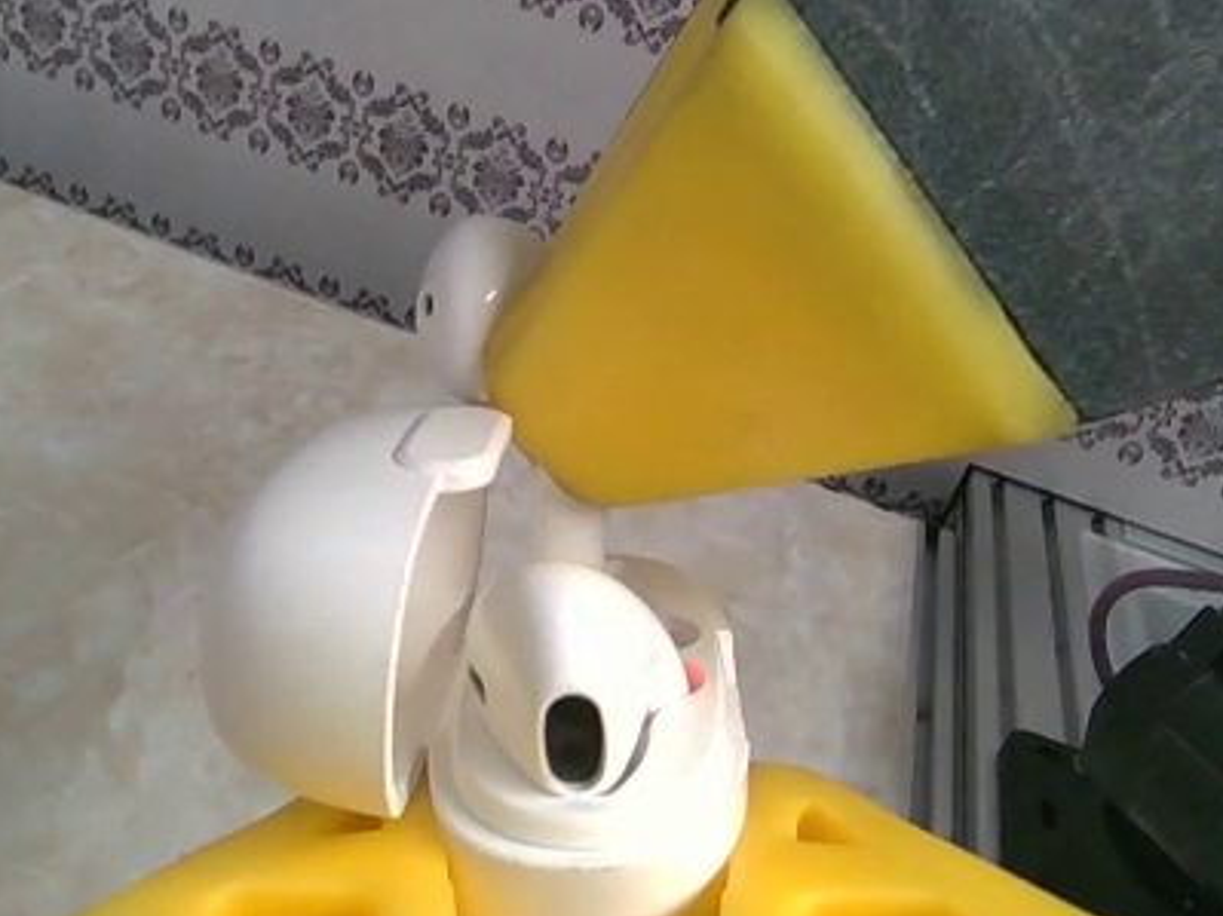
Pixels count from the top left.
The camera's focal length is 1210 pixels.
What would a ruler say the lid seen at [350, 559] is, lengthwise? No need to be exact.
26mm
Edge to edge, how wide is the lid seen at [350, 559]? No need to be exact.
16mm
